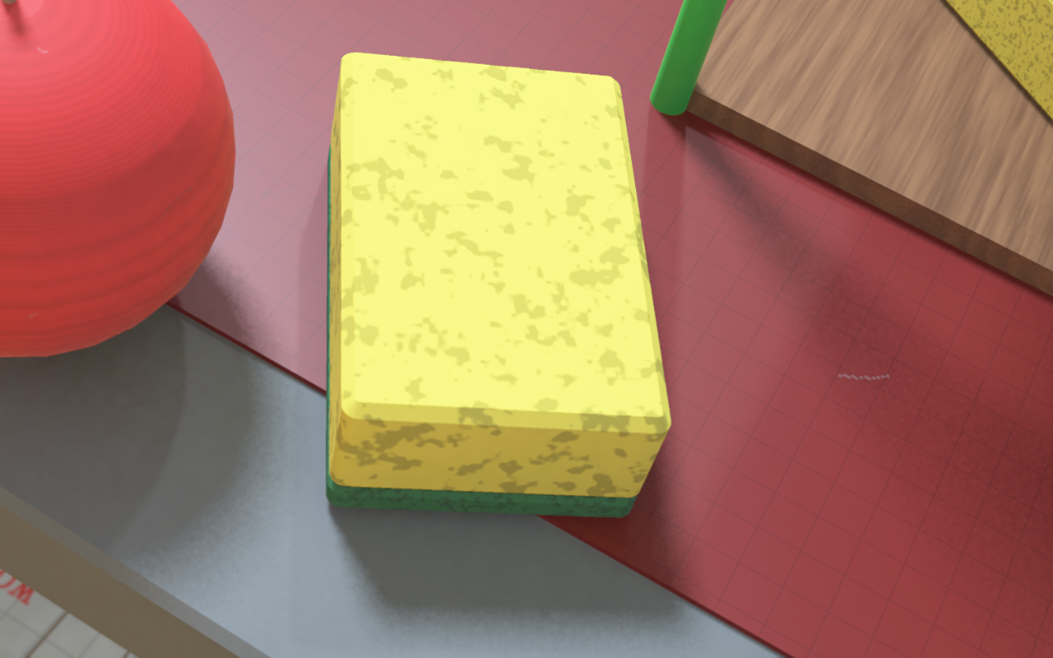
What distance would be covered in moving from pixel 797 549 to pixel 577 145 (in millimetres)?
86

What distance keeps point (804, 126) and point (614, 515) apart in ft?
0.369

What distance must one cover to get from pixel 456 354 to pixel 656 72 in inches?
4.89

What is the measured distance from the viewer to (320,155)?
12.81 inches

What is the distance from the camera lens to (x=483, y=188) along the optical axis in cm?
28.6

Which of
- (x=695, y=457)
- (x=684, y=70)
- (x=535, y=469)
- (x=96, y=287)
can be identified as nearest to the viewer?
(x=96, y=287)

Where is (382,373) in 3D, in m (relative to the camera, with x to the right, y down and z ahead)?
(-0.024, 0.007, 0.257)

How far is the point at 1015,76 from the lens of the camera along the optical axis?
37.2 centimetres

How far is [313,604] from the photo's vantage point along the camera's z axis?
0.869ft

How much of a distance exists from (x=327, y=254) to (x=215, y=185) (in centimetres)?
5.0

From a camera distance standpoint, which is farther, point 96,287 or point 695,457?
point 695,457

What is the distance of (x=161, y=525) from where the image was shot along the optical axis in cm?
26.8

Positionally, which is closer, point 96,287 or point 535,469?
point 96,287

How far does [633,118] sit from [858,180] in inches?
2.02

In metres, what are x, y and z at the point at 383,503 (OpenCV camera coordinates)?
(-0.025, 0.030, 0.275)

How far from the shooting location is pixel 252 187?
316 millimetres

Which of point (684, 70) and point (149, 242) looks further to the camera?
point (684, 70)

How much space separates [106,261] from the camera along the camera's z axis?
247mm

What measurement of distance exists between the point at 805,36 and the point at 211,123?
16.5 cm

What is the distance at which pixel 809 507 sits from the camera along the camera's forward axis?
0.968 feet

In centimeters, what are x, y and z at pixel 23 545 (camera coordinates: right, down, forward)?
(-8.7, 3.8, 27.4)

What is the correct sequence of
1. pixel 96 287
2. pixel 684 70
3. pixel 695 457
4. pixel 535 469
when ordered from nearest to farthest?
pixel 96 287 → pixel 535 469 → pixel 695 457 → pixel 684 70

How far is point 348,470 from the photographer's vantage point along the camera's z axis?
0.265m
